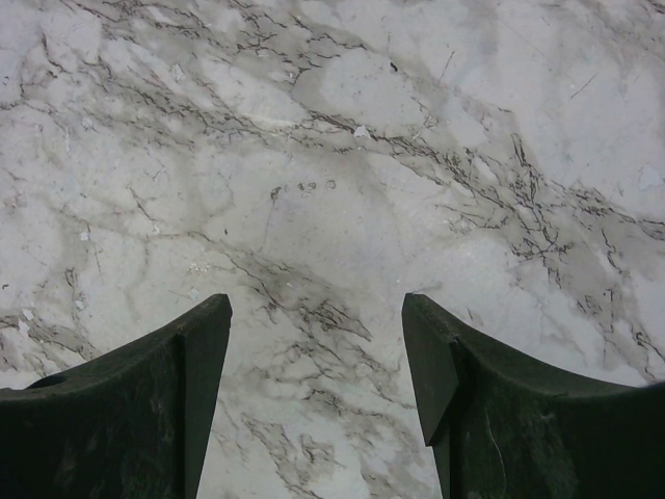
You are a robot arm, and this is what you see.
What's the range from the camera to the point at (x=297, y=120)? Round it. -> 0.26 m
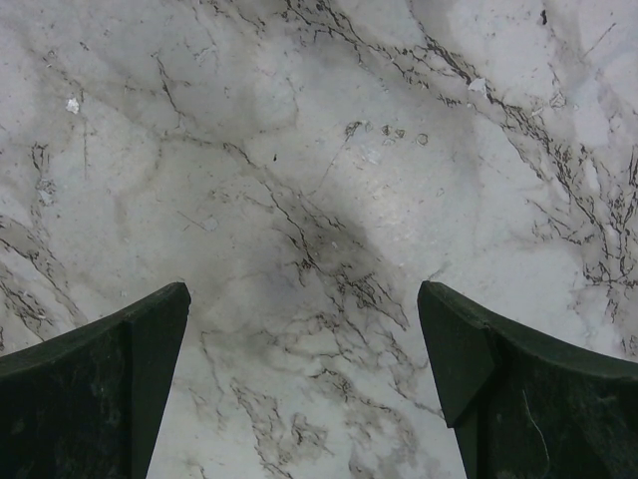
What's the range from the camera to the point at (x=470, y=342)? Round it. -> 0.10 m
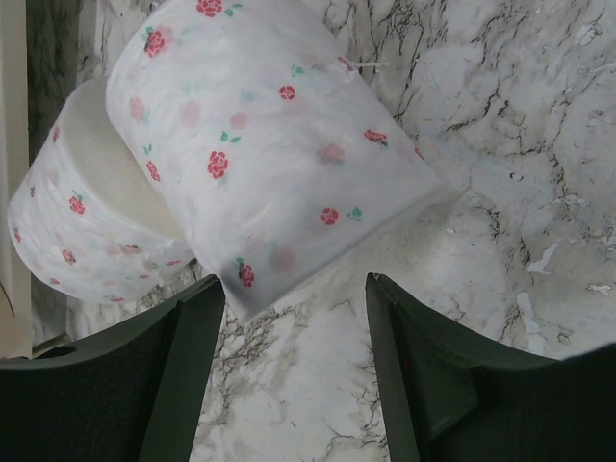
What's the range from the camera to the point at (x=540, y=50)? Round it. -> 0.16 m
